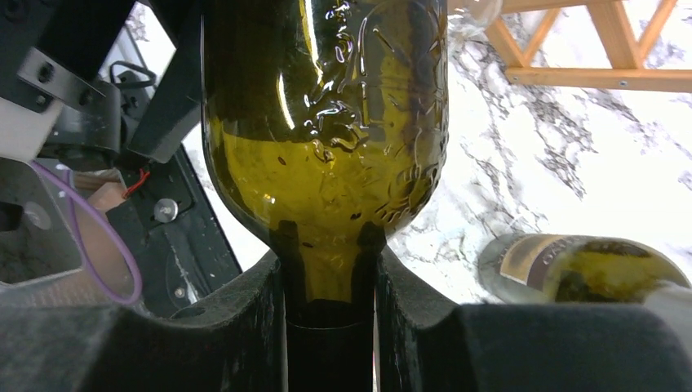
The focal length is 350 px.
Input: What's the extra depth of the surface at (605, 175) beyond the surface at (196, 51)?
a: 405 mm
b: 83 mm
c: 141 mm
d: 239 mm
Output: d
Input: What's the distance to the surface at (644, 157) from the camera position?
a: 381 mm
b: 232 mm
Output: a
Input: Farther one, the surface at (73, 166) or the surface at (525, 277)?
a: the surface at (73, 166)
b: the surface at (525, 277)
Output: a
